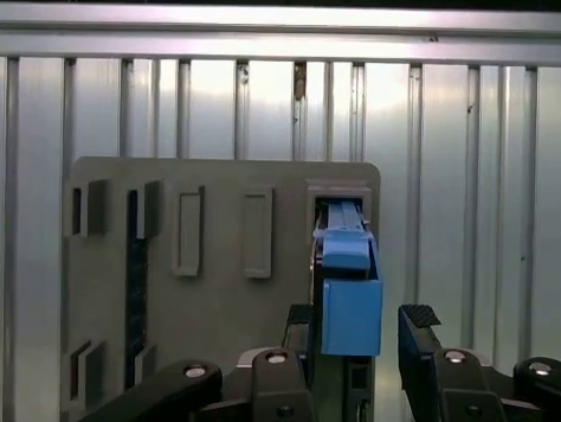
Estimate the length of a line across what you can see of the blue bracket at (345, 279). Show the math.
Real size ~ 2.1 cm
Endpoints: (322, 281), (380, 277)
Apparent size = sqrt((380 - 322)**2 + (281 - 277)**2) = 58 px
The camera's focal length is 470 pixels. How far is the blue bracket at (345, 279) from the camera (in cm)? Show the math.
Distance = focal length * real size / apparent size = 470 * 2.1 / 58 = 17.0 cm
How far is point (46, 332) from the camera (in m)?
0.324
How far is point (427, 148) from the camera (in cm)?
32.4
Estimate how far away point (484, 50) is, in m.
0.323
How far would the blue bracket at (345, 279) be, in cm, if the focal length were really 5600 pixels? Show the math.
Distance = focal length * real size / apparent size = 5600 * 2.1 / 58 = 202.8 cm
